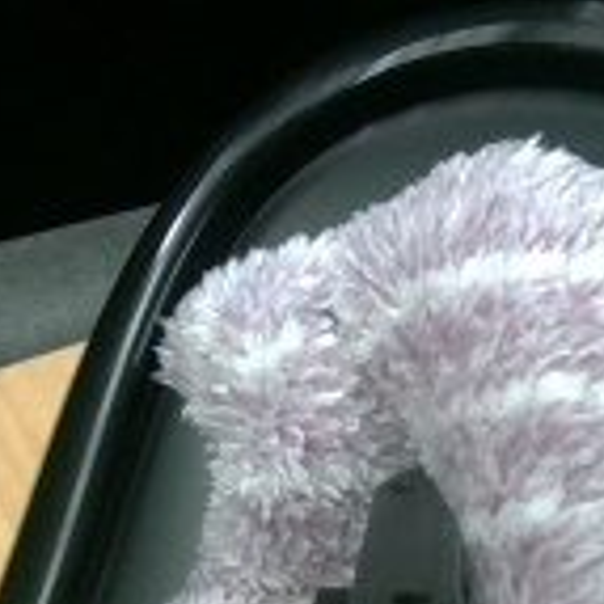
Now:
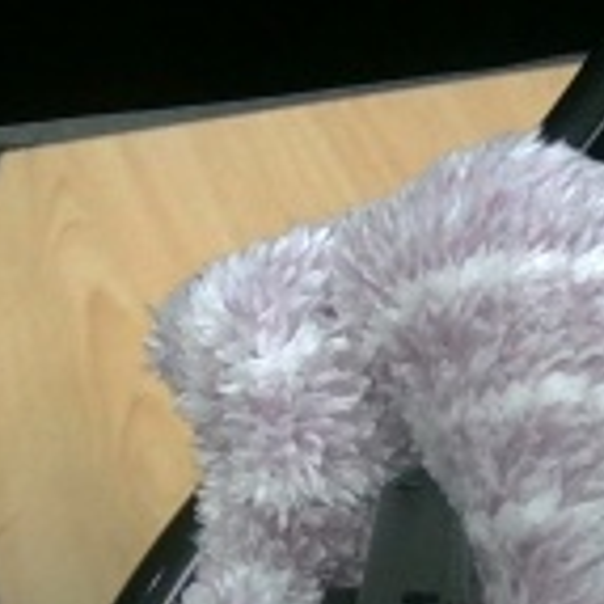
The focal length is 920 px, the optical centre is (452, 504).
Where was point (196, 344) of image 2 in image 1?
moved
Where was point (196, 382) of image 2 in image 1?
moved
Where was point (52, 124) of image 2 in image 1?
out of view
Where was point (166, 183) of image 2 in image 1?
out of view
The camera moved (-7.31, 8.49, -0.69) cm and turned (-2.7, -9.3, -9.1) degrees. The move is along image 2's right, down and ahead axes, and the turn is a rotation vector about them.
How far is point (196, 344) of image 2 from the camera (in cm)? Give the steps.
Same point in image 1: it moved, so can't triangulate
Depth ~ 12.2 cm
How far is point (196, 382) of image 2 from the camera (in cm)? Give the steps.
Same point in image 1: it moved, so can't triangulate
Depth ~ 12.1 cm
